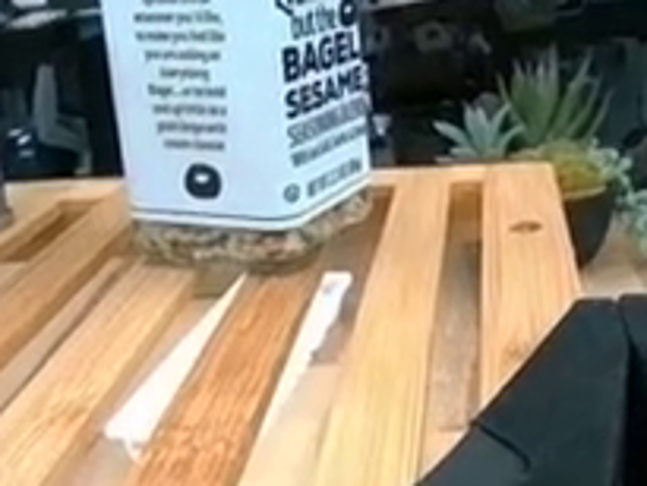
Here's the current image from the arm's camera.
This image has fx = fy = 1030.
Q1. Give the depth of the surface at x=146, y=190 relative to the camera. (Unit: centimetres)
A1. 27.4 centimetres.

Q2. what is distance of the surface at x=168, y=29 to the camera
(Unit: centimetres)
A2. 27.1 centimetres.

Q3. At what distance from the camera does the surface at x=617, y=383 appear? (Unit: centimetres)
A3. 8.1 centimetres.

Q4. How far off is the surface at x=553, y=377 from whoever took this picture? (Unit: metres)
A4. 0.083 metres.

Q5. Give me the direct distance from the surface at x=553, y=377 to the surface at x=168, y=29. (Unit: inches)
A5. 8.2 inches.

